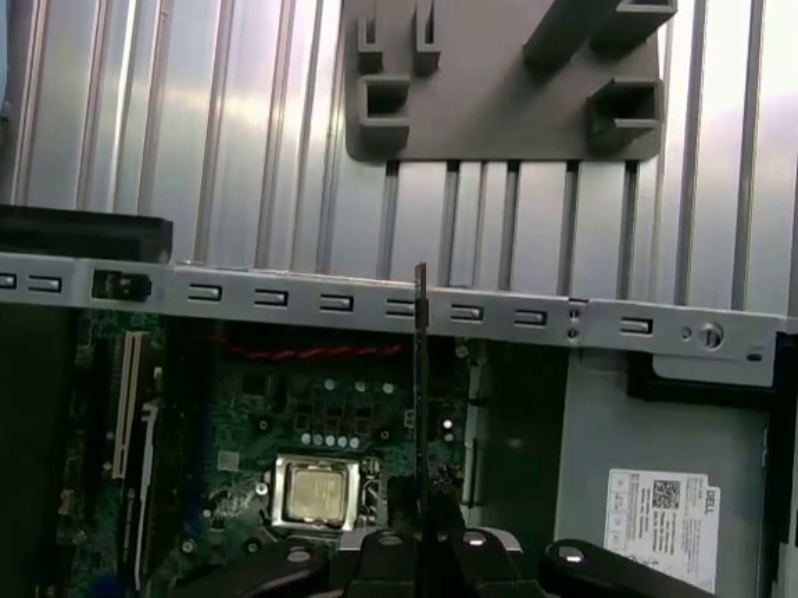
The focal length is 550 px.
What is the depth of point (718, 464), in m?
0.202
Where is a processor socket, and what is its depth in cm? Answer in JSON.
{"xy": [314, 487], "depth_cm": 33.3}
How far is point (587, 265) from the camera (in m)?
0.362
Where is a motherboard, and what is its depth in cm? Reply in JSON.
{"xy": [225, 441], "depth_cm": 33.8}
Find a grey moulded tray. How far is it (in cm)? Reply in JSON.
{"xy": [487, 42], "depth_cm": 35.8}
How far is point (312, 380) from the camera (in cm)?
34.0
